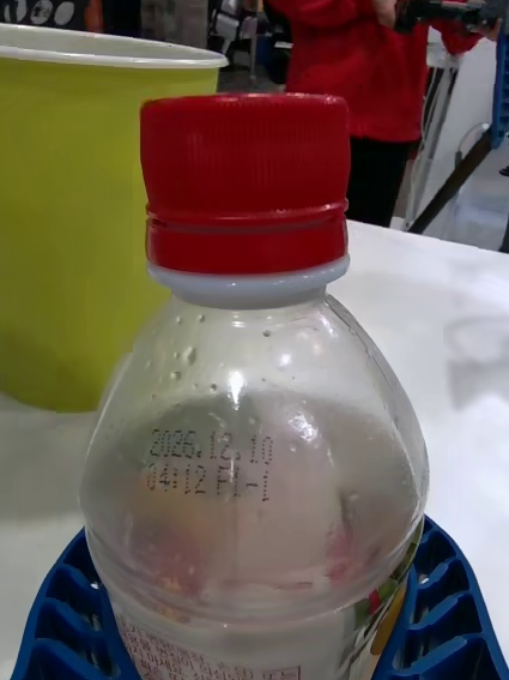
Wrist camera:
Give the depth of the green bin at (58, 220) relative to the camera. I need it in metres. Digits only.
0.260
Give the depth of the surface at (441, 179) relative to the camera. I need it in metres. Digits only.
2.456
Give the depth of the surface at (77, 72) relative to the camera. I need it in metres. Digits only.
0.215
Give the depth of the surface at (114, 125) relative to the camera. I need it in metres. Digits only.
0.238
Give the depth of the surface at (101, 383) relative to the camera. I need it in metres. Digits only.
0.341
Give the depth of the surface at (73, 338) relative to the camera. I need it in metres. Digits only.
0.311
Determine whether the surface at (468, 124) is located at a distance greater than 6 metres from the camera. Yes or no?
No.
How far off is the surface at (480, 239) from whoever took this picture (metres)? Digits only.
2.210
